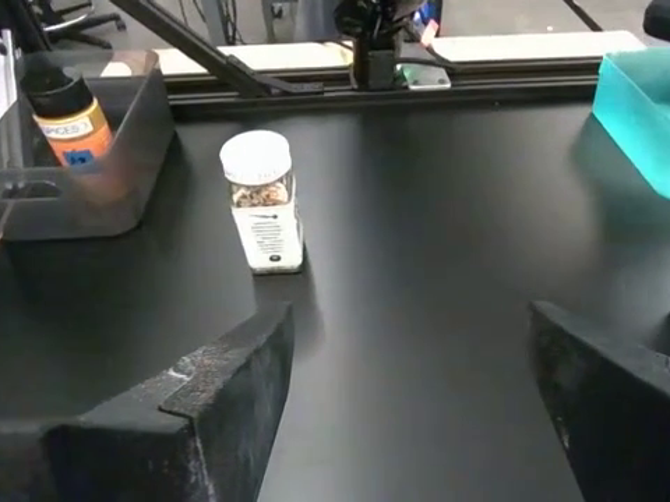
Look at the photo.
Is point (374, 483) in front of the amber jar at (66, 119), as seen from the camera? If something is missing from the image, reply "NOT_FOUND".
Yes.
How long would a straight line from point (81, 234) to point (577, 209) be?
My estimate is 17.2 inches.
